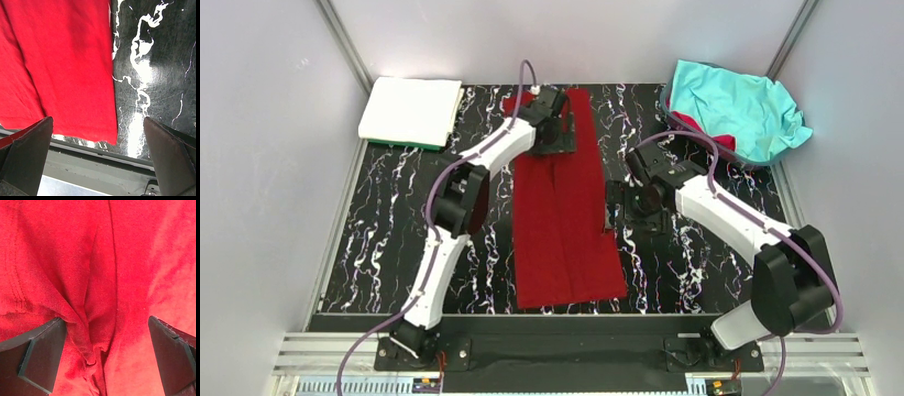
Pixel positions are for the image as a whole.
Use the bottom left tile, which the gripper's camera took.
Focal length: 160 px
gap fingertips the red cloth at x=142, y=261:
63 mm
